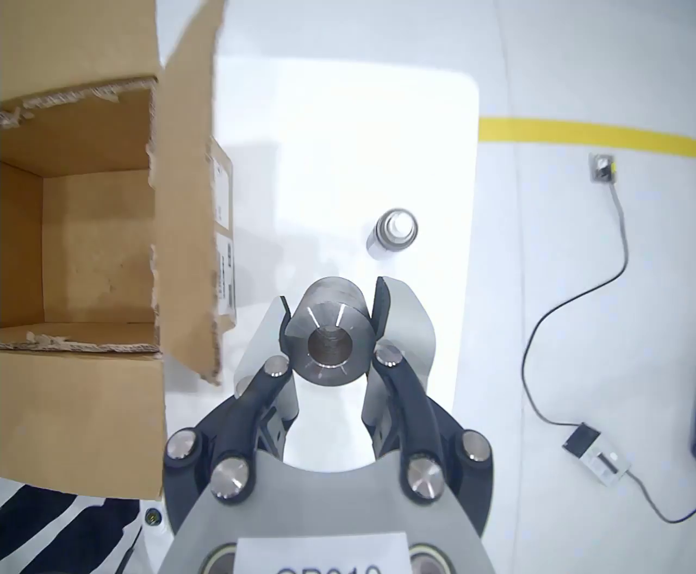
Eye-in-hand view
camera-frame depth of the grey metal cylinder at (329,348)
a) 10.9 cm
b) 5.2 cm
a
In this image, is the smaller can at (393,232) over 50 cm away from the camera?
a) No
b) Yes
a
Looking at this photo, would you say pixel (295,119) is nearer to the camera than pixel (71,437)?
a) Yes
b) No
b
